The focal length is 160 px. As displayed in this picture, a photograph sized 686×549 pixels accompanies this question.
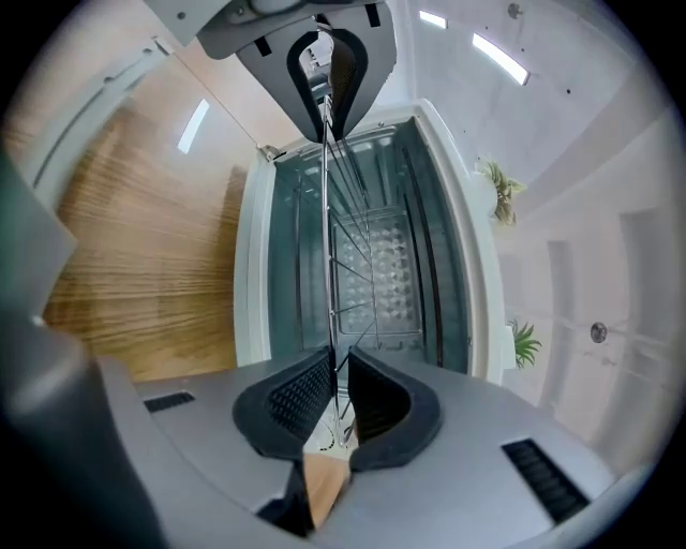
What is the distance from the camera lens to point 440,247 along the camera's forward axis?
16.0 cm

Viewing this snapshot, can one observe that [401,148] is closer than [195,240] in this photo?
No

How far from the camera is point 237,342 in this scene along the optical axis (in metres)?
0.140

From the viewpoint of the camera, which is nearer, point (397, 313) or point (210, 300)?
point (210, 300)

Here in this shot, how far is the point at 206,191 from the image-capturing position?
143mm

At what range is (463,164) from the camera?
0.393 ft

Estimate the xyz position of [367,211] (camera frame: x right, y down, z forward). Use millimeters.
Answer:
(53, -136, 367)

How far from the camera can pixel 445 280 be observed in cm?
15.5

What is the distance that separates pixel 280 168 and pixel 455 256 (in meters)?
0.262

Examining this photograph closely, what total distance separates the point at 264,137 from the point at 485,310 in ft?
1.333

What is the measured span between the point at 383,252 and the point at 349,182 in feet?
0.587

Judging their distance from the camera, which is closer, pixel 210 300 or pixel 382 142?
pixel 210 300

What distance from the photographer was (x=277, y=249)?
8.63 inches

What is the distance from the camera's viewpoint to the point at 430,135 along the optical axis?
13.5 cm

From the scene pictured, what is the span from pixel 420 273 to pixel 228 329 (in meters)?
0.345

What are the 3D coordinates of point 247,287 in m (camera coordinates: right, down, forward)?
(-0.108, 0.020, 0.163)

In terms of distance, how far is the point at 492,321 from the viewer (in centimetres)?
9.8
